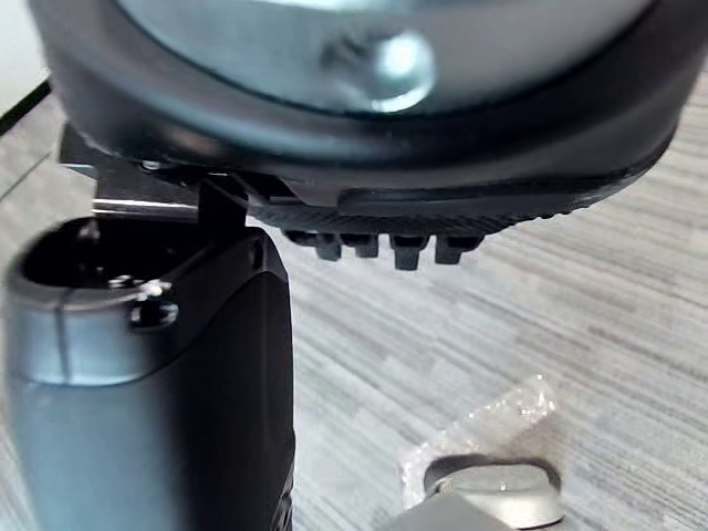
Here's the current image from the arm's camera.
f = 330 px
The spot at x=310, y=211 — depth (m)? about 0.073 meters
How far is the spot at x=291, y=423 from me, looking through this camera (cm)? about 11.1 centimeters
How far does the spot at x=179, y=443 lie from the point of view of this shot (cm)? about 7.3 centimeters
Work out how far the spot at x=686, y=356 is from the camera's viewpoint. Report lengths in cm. about 52.5 centimeters
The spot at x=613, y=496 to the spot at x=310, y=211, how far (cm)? about 67.0 centimeters
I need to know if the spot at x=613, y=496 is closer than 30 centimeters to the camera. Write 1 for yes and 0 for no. 0
